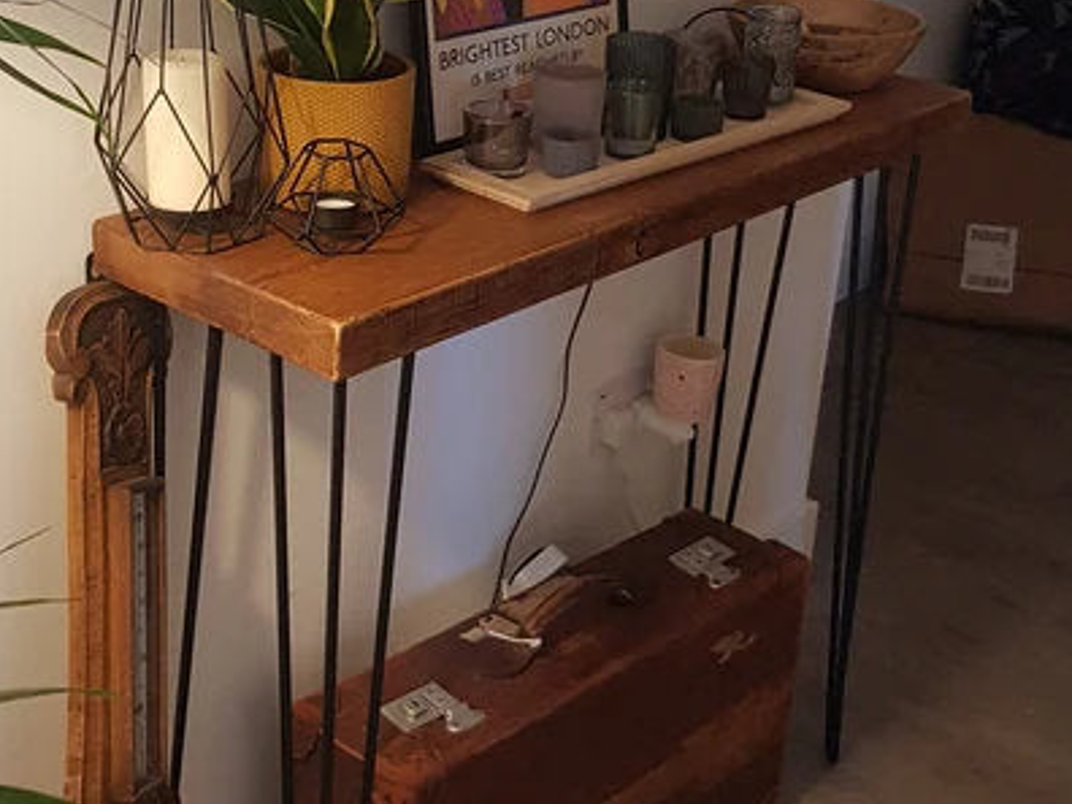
**Question:** Who is nearer to the camera, the cardboard box @ <1016, 228> or the wooden bowl @ <848, 39>? Tell me briefly.
**Answer:** the wooden bowl

**Question:** Distance, the geometric wire lantern @ <182, 98> to the cardboard box @ <1016, 228>? Tell me briefly.
**Answer:** approx 266 cm

**Question:** depth of the geometric wire lantern @ <182, 98>
Tell me briefly.
**Answer:** 255 cm.

